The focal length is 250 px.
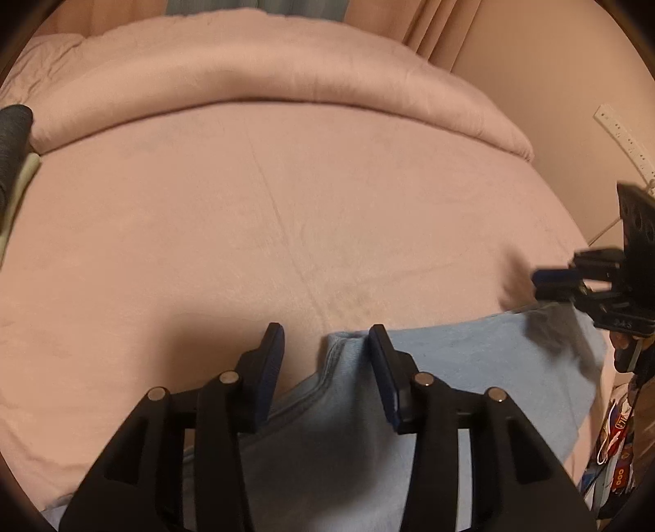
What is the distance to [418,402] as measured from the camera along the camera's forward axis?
2.82 inches

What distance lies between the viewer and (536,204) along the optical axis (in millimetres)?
378

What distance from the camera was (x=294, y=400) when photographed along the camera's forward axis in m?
0.110

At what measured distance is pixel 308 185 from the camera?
0.677 ft

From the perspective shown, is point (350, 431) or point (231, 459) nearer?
point (231, 459)

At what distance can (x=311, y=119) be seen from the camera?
0.274 metres

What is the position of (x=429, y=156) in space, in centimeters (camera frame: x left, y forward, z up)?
(-14.0, 30.7, 15.8)

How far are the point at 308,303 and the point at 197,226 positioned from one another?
0.094 meters

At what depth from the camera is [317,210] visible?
193 mm

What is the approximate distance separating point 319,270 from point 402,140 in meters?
0.254

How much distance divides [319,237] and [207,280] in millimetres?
83

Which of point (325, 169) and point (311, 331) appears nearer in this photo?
point (311, 331)

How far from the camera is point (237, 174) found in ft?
0.632

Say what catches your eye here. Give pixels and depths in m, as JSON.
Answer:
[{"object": "pink bedsheet", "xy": [287, 213], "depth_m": 0.184}]

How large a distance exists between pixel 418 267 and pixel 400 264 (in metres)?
0.017

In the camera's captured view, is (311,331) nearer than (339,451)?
No

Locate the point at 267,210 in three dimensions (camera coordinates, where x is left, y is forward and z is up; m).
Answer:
(0.046, 0.180, 0.044)

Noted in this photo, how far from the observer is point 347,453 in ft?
0.326
